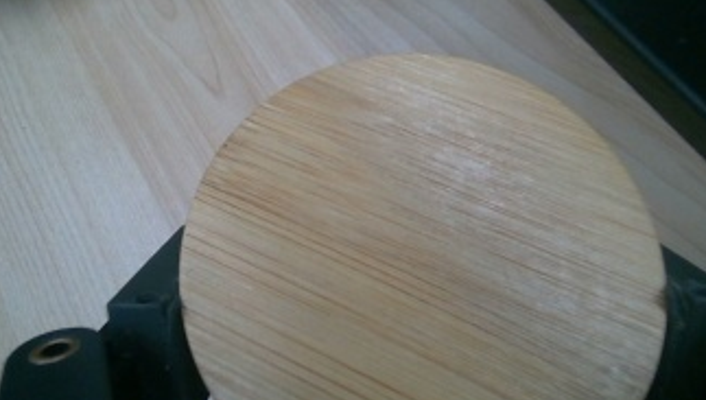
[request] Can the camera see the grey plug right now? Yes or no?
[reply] No.
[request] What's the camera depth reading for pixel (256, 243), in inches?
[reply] 2.4
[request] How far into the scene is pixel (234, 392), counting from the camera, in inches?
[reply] 2.2
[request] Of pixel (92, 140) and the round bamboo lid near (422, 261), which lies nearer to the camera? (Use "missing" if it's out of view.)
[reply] round bamboo lid near (422, 261)
